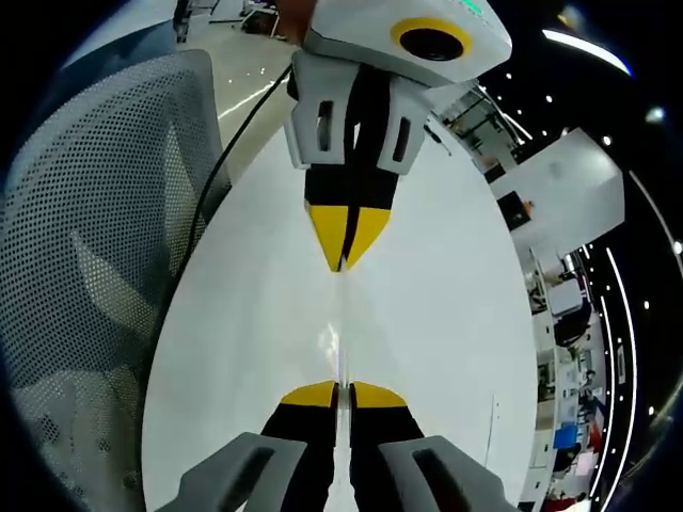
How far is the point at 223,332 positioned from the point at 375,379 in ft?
0.555

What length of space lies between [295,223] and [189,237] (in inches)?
4.83

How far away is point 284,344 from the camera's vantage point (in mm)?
198

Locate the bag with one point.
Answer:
[337,340]

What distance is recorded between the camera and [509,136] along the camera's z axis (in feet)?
11.972

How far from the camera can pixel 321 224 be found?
0.127m

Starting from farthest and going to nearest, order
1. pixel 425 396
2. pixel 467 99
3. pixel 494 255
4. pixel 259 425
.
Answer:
pixel 467 99, pixel 494 255, pixel 425 396, pixel 259 425

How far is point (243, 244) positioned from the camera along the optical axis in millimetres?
210

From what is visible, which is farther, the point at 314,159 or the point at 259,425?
the point at 259,425

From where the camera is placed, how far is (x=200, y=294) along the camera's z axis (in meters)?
0.169

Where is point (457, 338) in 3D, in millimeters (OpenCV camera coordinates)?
(205, 115, 354)

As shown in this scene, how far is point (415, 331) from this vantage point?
0.300 metres

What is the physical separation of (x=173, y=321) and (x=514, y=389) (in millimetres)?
776

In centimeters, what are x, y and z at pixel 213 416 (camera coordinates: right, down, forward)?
(-10.6, 11.7, 13.7)

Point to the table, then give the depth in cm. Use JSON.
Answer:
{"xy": [448, 309], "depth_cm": 36.7}

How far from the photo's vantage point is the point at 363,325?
0.836ft

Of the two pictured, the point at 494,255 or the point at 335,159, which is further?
the point at 494,255

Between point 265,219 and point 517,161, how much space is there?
10.833ft

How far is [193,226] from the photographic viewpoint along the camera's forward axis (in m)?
0.201
